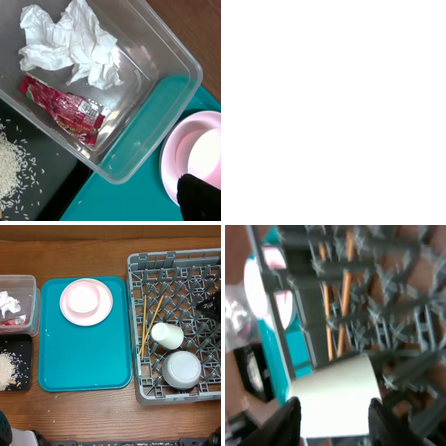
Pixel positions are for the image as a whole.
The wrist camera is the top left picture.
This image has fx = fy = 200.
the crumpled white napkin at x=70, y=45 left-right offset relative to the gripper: 1.8 cm left
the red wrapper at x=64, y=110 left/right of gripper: left
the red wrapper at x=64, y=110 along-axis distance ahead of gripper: 19.7 cm
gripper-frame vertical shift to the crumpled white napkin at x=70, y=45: 3.4 cm up
